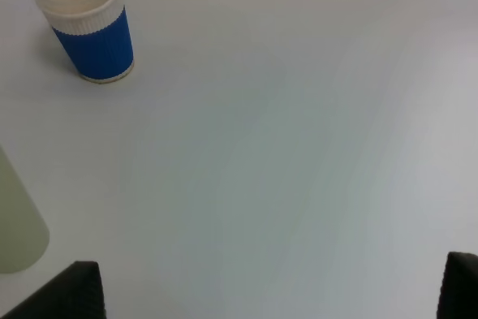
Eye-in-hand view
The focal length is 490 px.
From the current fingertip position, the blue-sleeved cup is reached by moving 5.8 in left, 1.8 in up and 13.2 in forward.
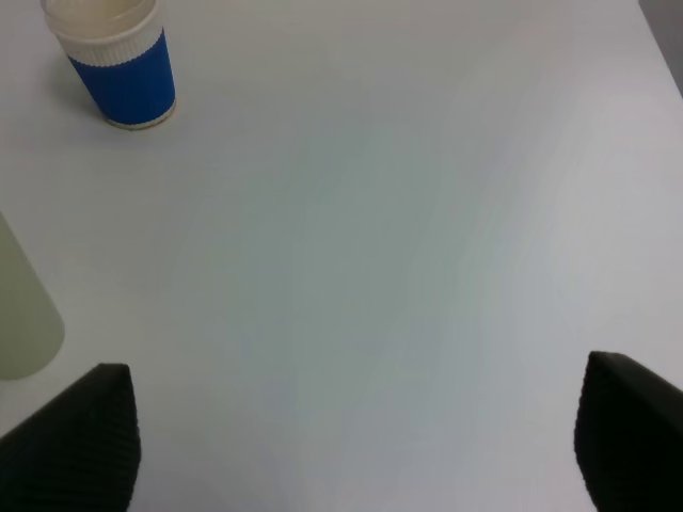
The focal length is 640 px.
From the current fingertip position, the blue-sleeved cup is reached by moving 5.8 in left, 1.8 in up and 13.2 in forward.
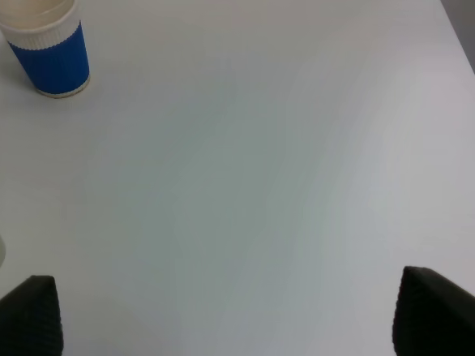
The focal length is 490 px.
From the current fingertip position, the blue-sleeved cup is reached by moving 5.8 in left, 1.8 in up and 13.2 in forward.
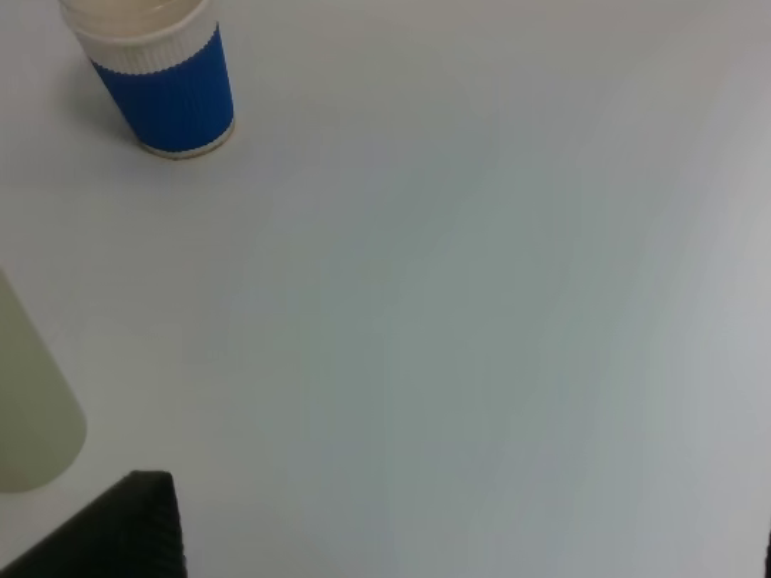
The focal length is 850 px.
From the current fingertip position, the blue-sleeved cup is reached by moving 5.8 in left, 1.8 in up and 13.2 in forward.
